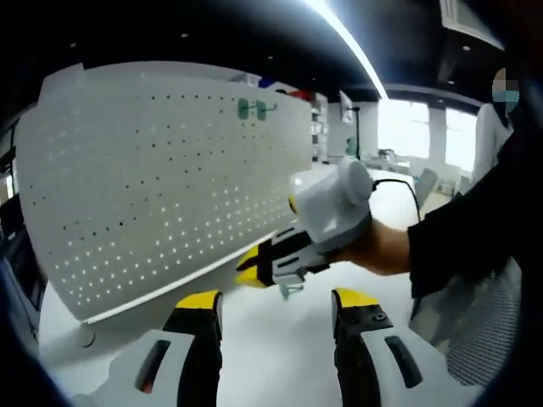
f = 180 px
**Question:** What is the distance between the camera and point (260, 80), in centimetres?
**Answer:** That's 319.9 centimetres.

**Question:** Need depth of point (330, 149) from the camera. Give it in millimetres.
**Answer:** About 4643 millimetres from the camera.

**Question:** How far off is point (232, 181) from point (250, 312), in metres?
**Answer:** Straight line: 0.241 metres.

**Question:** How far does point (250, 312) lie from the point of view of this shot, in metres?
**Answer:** About 0.248 metres.

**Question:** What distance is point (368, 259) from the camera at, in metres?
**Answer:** 0.164 metres or so.

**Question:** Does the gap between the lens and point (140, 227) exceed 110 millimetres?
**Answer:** yes

